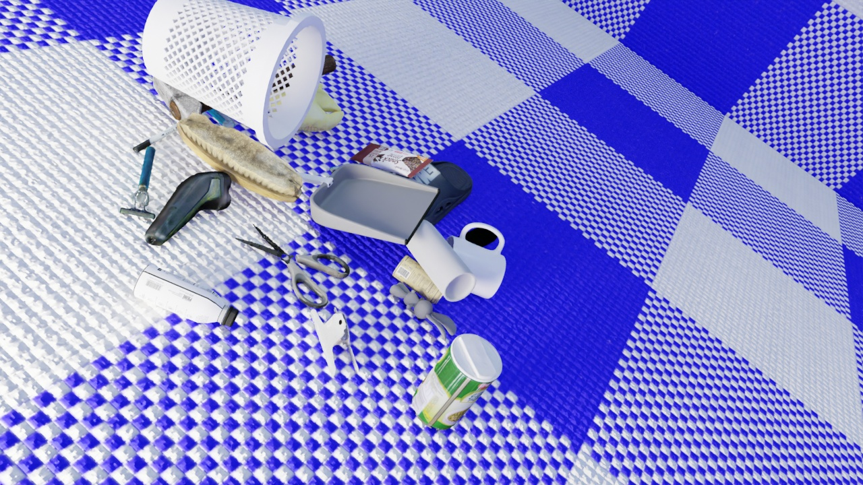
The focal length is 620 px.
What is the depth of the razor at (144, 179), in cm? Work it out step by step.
Opposite edges: (147, 146), (147, 219)
Physical span parallel to the image plane ~ 9.8 cm
Span in the image = 219 - 146 = 73 px
Distance = focal length * physical span / span in the image = 620 * 9.8 / 73 = 83.2 cm
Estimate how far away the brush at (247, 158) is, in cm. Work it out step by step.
Opposite edges: (180, 120), (300, 195)
Physical span parallel to the image plane ~ 20.1 cm
Span in the image = sqrt((300 - 180)**2 + (195 - 120)**2) = 142 px
Distance = focal length * physical span / span in the image = 620 * 20.1 / 142 = 87.8 cm
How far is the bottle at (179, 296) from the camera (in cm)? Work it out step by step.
Opposite edges: (138, 278), (233, 322)
Physical span parallel to the image plane ~ 12.3 cm
Span in the image = sqrt((233 - 138)**2 + (322 - 278)**2) = 105 px
Distance = focal length * physical span / span in the image = 620 * 12.3 / 105 = 72.6 cm
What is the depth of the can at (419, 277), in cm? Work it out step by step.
Opposite edges: (397, 264), (441, 298)
Physical span parallel to the image plane ~ 8.3 cm
Span in the image = sqrt((441 - 397)**2 + (298 - 264)**2) = 56 px
Distance = focal length * physical span / span in the image = 620 * 8.3 / 56 = 91.9 cm
